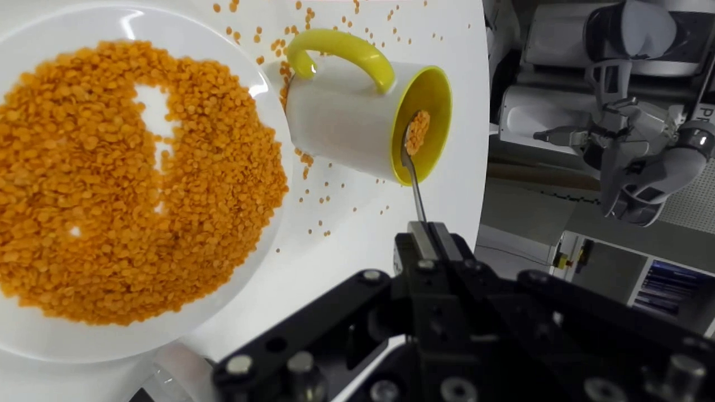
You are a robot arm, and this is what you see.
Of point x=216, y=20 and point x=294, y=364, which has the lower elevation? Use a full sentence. The one that's lower is point x=216, y=20.
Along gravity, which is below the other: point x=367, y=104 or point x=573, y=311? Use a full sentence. The one that's lower is point x=367, y=104.
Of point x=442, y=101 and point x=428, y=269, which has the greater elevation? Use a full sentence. Of point x=442, y=101 and point x=428, y=269, point x=428, y=269 is higher.
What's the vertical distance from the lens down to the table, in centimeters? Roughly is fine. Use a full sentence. The camera is 21 cm above the table.
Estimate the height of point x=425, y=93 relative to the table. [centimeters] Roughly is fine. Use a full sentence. Point x=425, y=93 is 8 cm above the table.
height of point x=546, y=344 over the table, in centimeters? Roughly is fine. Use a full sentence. Relative to the table, the height of point x=546, y=344 is 21 cm.
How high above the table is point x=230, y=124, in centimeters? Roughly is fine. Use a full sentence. Measured up from the table, point x=230, y=124 is at 2 cm.
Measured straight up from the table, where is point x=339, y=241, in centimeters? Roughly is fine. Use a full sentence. Point x=339, y=241 is 0 cm above the table.
